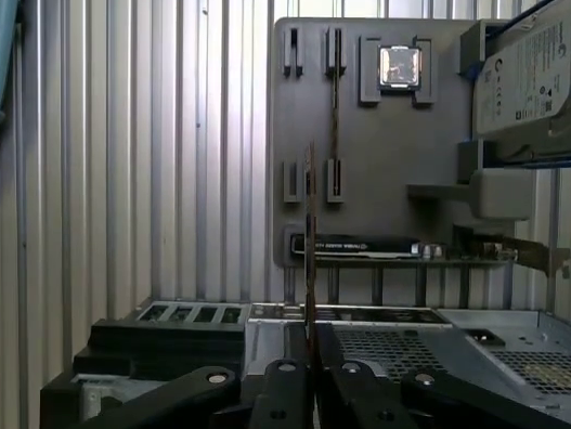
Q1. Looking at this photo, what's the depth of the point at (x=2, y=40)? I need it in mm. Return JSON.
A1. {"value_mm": 324}

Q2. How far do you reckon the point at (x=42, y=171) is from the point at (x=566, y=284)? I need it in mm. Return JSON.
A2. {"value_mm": 477}

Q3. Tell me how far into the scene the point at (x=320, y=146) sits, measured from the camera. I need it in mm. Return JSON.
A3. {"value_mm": 368}

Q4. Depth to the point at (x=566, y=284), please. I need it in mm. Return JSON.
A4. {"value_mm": 389}

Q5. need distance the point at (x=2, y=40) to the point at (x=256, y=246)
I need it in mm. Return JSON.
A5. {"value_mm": 260}

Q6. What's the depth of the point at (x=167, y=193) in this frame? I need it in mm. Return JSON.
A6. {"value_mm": 370}

